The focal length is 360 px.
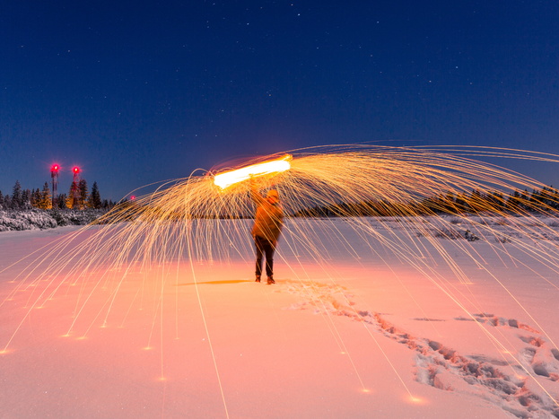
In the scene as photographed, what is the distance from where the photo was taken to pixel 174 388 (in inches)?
79.1

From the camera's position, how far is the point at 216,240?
13136 millimetres

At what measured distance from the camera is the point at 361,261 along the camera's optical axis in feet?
26.0

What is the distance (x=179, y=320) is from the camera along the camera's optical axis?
3264 millimetres

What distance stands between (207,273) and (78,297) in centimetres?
241

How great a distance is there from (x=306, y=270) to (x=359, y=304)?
2.79 metres

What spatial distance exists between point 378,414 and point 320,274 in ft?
14.7

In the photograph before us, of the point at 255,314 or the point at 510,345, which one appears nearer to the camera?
the point at 510,345

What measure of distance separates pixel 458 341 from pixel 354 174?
1.83m

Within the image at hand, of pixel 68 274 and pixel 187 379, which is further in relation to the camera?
pixel 68 274

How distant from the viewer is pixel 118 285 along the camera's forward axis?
16.1 feet

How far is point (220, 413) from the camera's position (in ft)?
5.84

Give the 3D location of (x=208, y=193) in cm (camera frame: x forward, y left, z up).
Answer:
(467, 92, 21)

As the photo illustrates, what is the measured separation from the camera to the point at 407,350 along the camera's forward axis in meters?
2.64

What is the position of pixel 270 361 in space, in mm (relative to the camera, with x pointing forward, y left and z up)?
(2409, 61, -1006)

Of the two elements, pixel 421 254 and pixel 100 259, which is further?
pixel 421 254

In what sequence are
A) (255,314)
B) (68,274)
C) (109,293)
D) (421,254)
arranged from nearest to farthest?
(255,314) → (109,293) → (68,274) → (421,254)

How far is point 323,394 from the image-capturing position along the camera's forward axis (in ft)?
6.52

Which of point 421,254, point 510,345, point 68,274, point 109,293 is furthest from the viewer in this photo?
point 421,254

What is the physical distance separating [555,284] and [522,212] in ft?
5.45

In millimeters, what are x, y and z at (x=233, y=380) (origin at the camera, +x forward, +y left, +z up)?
(2119, 269, -1003)

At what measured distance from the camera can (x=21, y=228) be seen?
1679 cm

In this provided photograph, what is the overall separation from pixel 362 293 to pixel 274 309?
1.38 meters
